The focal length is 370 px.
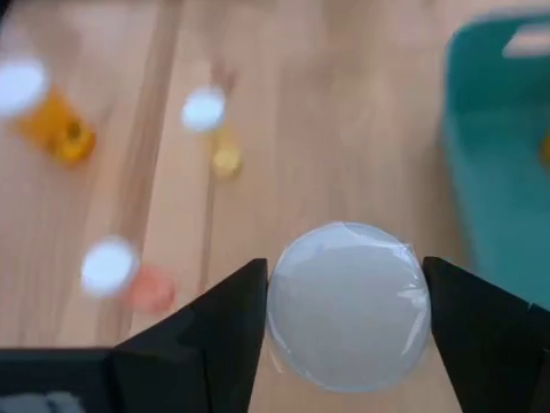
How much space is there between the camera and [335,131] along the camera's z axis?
28.3 cm

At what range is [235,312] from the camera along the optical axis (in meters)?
0.075

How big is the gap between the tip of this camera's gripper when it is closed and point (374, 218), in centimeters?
14.8

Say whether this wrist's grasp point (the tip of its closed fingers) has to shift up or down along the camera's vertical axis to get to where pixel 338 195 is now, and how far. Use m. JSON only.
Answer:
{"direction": "up", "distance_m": 0.027}

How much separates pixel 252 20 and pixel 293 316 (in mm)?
330

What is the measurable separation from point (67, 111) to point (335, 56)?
8.46 inches

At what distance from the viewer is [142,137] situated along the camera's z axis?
0.307 meters

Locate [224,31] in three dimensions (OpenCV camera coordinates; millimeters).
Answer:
(-47, -163, 351)

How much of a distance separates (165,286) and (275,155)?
12.0 centimetres

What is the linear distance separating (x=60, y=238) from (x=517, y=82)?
13.42 inches

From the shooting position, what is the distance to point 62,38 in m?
0.376

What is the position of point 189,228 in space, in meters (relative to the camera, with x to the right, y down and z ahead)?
(-0.059, 0.016, 0.264)

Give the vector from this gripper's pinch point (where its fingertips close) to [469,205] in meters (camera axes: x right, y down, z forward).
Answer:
(0.086, -0.019, 0.085)

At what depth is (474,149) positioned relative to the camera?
25.6cm

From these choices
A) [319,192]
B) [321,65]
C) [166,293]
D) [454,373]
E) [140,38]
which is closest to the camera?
[454,373]

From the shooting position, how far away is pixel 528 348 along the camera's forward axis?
58mm

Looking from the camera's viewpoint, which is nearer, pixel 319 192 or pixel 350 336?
pixel 350 336

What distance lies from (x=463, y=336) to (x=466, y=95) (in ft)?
0.734

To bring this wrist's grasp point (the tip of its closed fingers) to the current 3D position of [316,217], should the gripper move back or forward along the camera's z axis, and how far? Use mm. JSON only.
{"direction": "forward", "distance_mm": 146}

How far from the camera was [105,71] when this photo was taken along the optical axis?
1.137 feet

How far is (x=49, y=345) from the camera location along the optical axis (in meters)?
0.241

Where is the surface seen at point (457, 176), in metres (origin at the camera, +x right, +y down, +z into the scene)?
(0.105, -0.017, 0.203)

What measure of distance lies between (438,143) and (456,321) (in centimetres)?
21.4

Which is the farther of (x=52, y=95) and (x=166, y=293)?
(x=52, y=95)

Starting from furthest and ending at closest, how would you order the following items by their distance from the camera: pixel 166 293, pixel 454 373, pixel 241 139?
pixel 241 139 > pixel 166 293 > pixel 454 373

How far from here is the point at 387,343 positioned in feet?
0.298

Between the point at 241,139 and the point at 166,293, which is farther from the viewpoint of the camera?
the point at 241,139
